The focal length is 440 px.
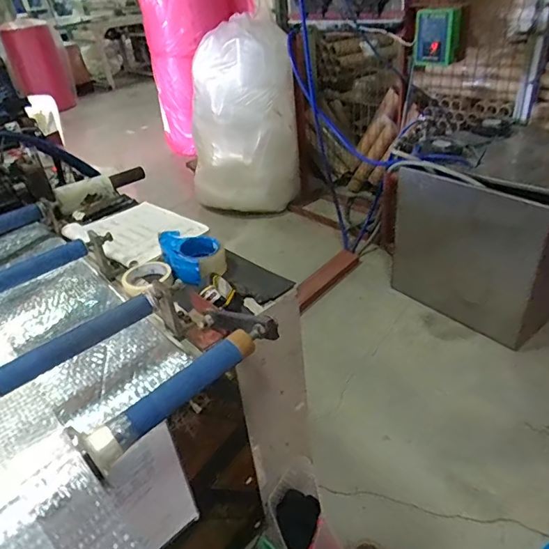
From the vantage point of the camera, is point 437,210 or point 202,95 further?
point 202,95

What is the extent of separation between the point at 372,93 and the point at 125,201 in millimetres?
1890

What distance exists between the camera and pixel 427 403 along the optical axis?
1478 millimetres

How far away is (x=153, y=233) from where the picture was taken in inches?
40.78

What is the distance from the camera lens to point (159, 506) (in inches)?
29.03

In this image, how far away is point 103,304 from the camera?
800mm

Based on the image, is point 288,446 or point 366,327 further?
point 366,327

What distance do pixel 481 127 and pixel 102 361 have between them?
179.3cm

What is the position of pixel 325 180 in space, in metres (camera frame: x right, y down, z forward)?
(0.322, -0.593, 2.791)

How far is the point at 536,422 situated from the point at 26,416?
140.6 cm

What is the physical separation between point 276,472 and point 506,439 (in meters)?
0.788

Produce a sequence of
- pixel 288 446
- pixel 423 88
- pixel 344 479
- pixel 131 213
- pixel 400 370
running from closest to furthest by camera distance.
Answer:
pixel 288 446
pixel 131 213
pixel 344 479
pixel 400 370
pixel 423 88

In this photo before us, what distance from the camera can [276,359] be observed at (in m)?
0.849

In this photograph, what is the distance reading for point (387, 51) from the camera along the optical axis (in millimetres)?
2016

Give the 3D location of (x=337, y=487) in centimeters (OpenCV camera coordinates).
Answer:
(18.0, 60.8, 126.8)

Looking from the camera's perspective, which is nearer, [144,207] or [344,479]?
[144,207]

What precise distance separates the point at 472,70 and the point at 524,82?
1.029ft

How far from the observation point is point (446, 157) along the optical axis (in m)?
1.653

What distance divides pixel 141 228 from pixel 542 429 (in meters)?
1.315

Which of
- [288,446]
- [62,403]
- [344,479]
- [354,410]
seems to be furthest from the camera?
[354,410]

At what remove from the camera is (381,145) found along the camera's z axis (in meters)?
2.504

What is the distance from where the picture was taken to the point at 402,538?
3.810 feet

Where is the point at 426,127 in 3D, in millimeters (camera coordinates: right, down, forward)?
(636, -615, 1863)
